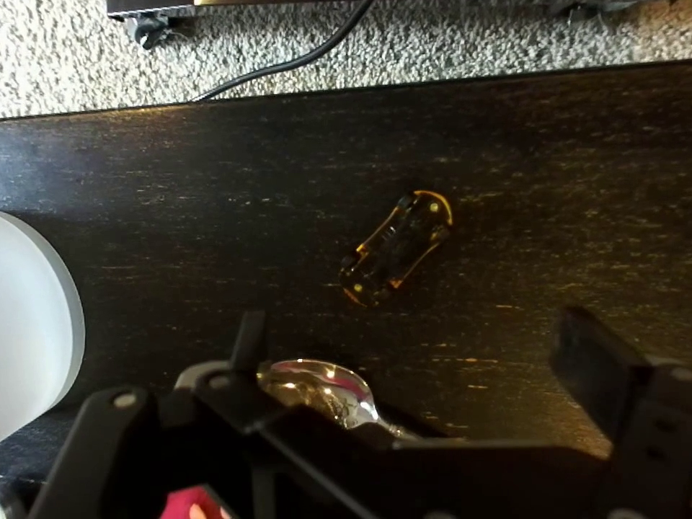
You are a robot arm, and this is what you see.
true distance the shiny spoon seen at x=322, y=390 to pixel x=295, y=180: 12.3 cm.
distant one of pixel x=115, y=386, pixel x=67, y=49: Pixel x=67, y=49.
est. distance pixel x=80, y=385 to pixel x=181, y=288: 10.9 cm.
z offset pixel x=39, y=21 from pixel x=80, y=385: 38.5 cm.
